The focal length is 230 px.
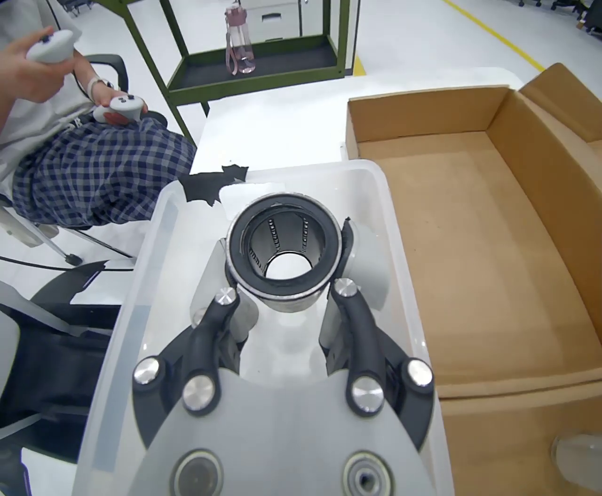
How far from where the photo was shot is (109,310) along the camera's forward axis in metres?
0.515

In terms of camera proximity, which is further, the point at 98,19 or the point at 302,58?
the point at 98,19

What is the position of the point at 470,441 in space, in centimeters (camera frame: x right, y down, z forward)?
(13.9, 15.9, 15.7)

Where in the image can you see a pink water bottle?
[240,43]

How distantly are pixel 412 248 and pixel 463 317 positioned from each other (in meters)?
0.080

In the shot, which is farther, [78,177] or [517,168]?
[78,177]

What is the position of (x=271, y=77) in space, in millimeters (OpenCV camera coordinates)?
(-75, -562, 772)

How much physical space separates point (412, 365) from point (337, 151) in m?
0.322

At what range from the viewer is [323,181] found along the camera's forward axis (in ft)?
0.653

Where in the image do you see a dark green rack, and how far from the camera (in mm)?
(282, 60), 920 mm

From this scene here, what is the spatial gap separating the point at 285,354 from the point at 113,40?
4035 mm

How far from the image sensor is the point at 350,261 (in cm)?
10.0

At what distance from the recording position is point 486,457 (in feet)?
0.491

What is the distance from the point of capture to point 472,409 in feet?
0.392

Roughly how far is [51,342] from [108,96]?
0.538 meters

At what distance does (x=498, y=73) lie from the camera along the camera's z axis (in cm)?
38.9

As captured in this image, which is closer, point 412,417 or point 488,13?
point 412,417

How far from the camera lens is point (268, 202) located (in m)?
0.114

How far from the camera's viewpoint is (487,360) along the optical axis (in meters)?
0.182
